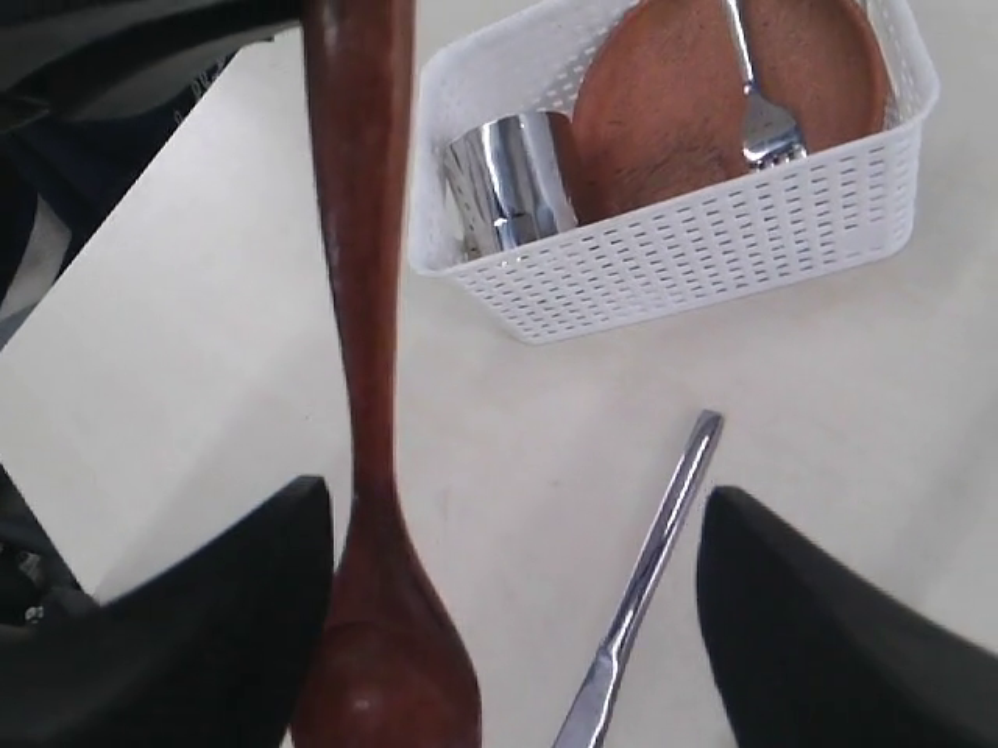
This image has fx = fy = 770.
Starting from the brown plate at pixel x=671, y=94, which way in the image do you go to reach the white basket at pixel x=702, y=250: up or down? down
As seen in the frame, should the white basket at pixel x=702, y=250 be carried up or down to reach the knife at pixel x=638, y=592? down
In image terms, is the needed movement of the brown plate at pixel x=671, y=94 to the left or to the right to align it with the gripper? left
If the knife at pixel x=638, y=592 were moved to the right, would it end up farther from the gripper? yes
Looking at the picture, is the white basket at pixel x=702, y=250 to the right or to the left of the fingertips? right
